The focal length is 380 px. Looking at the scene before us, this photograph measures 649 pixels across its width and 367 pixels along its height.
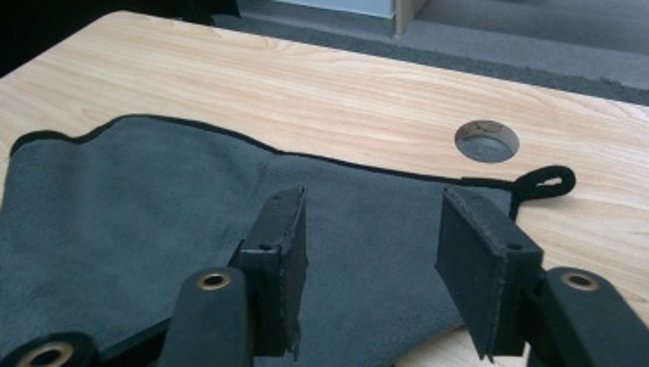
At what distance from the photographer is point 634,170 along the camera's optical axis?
263 millimetres

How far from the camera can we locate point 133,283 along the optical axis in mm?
261

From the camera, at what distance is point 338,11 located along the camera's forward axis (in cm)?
157.9

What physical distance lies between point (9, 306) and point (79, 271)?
0.041 m

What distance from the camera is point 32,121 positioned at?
1.343 feet

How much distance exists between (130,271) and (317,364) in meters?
0.149

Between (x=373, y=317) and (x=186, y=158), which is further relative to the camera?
(x=186, y=158)

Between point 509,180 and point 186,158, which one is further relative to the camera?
point 186,158

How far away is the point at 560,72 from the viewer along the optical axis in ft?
4.021

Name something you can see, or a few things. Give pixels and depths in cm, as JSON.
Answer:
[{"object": "cloth", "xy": [147, 210], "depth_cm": 30.4}]

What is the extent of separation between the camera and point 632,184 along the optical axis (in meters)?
0.255

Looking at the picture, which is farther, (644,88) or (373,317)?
(644,88)

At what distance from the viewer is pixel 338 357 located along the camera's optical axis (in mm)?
211

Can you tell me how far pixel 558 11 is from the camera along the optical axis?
1451 millimetres

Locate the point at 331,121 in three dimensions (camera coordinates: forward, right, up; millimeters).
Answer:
(342, 7, 55)

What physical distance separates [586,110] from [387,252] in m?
0.215

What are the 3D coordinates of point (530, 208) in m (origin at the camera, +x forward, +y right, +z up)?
(0.255, 0.143, -0.018)

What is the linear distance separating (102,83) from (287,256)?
456 mm
